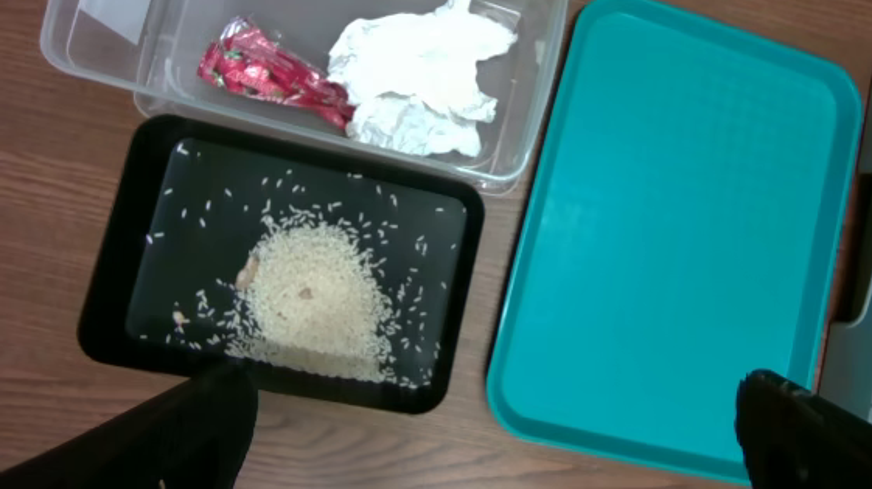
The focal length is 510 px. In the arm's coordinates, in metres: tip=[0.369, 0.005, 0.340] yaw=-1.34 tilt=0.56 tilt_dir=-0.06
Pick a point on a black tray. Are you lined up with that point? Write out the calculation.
Black tray: pixel (153, 270)
Where the gripper would land: (424, 281)
Gap right in the picture ≈ -0.216 m
Gap up in the picture ≈ 0.008 m
Picture right, in the arm's axes = (cos(yaw), sin(yaw)) = (cos(-1.34), sin(-1.34)) = (0.229, -0.973)
Picture up, in the arm's axes = (-sin(yaw), cos(yaw)) = (0.973, 0.229)
Move = gap right * picture right + gap up * picture up = -0.216 * (0.229, -0.973) + 0.008 * (0.973, 0.229) = (-0.042, 0.212) m
Goal = tip + move = (0.369, 0.005) + (-0.042, 0.212) = (0.327, 0.217) m
Distance to move = sqrt((-0.042)^2 + 0.212^2) = 0.216 m
Lined up (within 0.02 m)? 0.216 >= 0.02, so no
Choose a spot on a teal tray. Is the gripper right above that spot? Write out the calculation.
Teal tray: pixel (669, 284)
Where the gripper would land: (424, 281)
Gap right in the picture ≈ 0.225 m
Gap up in the picture ≈ -0.003 m
Picture right, in the arm's axes = (cos(yaw), sin(yaw)) = (cos(-1.34), sin(-1.34)) = (0.229, -0.973)
Picture up, in the arm's axes = (-sin(yaw), cos(yaw)) = (0.973, 0.229)
Move = gap right * picture right + gap up * picture up = 0.225 * (0.229, -0.973) + (-0.003) * (0.973, 0.229) = (0.049, -0.220) m
Goal = tip + move = (0.369, 0.005) + (0.049, -0.220) = (0.418, -0.215) m
Distance to move = sqrt(0.049^2 + (-0.220)^2) = 0.225 m
Lined up (within 0.02 m)? 0.225 >= 0.02, so no
